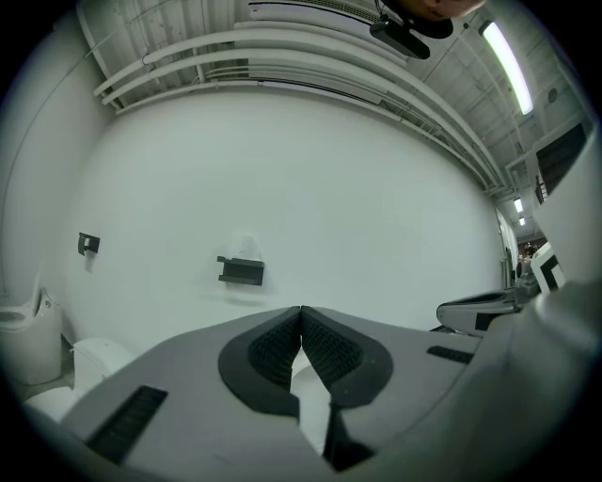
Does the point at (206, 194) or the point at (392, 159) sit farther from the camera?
The point at (392, 159).
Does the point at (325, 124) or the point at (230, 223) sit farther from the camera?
The point at (325, 124).
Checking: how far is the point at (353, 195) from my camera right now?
Roughly 0.744 metres.
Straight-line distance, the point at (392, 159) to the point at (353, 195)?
Roughly 0.586 metres.
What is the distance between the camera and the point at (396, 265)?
Roughly 0.693 metres.
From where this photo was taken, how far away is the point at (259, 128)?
Roughly 0.757 metres.
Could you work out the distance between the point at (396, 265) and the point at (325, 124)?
Roughly 1.052 metres.
